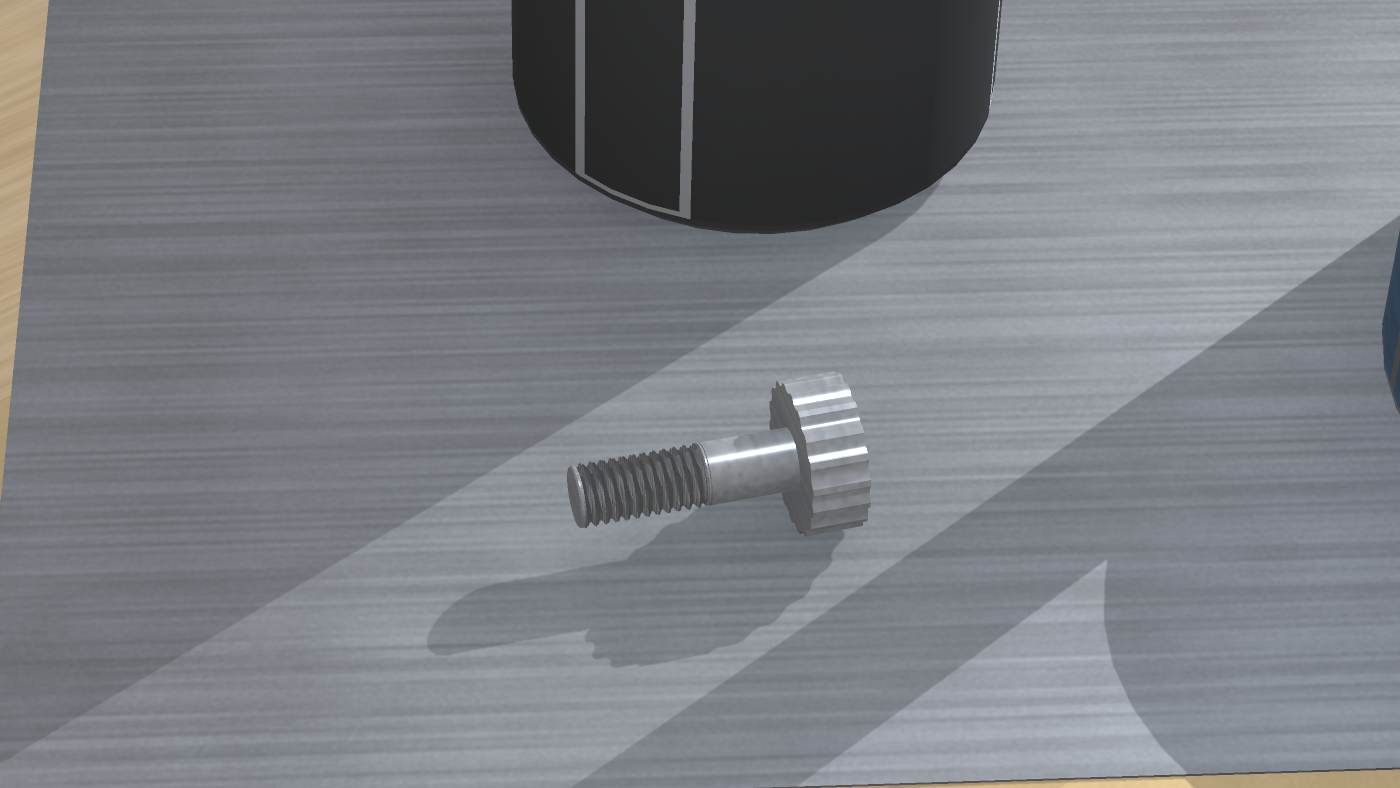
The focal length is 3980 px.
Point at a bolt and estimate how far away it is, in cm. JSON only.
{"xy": [748, 466], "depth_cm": 47.9}
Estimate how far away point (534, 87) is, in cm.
53.0
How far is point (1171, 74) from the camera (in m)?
0.555
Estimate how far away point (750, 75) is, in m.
0.505
